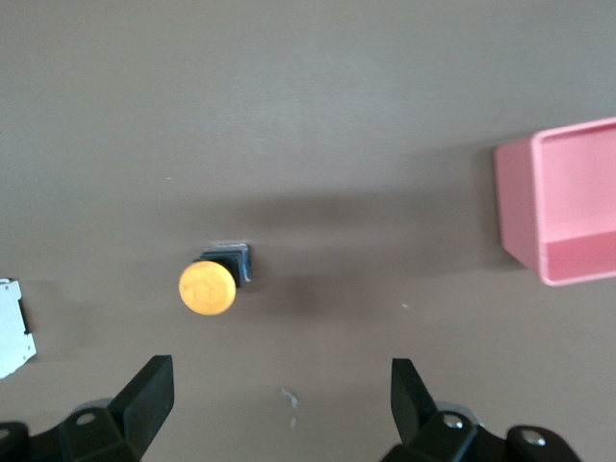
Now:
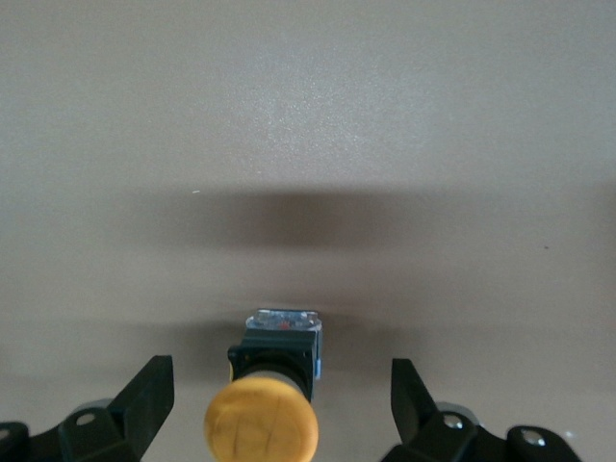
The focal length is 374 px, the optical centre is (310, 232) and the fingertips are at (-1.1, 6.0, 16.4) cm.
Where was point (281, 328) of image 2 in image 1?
[223, 250]
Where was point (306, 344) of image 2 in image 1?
[235, 255]
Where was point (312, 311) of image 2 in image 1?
[243, 243]
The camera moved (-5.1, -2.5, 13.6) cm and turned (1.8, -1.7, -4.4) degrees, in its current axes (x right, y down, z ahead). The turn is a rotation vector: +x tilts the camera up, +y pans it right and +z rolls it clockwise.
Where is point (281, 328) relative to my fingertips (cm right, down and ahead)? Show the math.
Match in image 1: (223, 250)
Lens distortion: small
Corrected for the turn = (223, 250) rotated by (-1.8, 1.7, 4.4) degrees = (233, 255)
Disparity in y = 255 - 328 = -73 px
Pixels from centre = 255 - 232 = 23 px
Depth = (focal length * move down - pixels from centre * move ahead) / disparity = (374 * (-2.5) - 23 * 13.6) / (-73) = (-935 - 312.8) / (-73) = -1247.8 / (-73) = 17.1 cm
Right of the camera = (x - centre x) * depth / focal length = (281 - 310) * 17.1 / 374 = -1.3 cm
Down from the camera = (y - centre y) * depth / focal length = (328 - 232) * 17.1 / 374 = 4.4 cm
Offset = (right, down, depth) - fingertips = (-1.3, 4.4, 17.1) - (-1.1, 6.0, 16.4) = (-0.2, -1.6, 0.7) cm
Between the fingers? maybe
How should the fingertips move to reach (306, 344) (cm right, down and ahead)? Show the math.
Match in image 1: (235, 255)
Lens distortion: small
Corrected for the turn = (235, 255) rotated by (-1.8, 1.7, 4.4) degrees = (244, 261)
Disparity in y = 261 - 344 = -83 px
Pixels from centre = 261 - 232 = 29 px
Depth = (focal length * move down - pixels from centre * move ahead) / disparity = (374 * (-2.5) - 29 * 13.6) / (-83) = (-935 - 394.4) / (-83) = -1329.4 / (-83) = 16.0 cm
Right of the camera = (x - centre x) * depth / focal length = (306 - 310) * 16.0 / 374 = -0.2 cm
Down from the camera = (y - centre y) * depth / focal length = (344 - 232) * 16.0 / 374 = 4.8 cm
Offset = (right, down, depth) - fingertips = (-0.2, 4.8, 16.0) - (-1.1, 6.0, 16.4) = (0.9, -1.2, -0.4) cm
Between the fingers? maybe
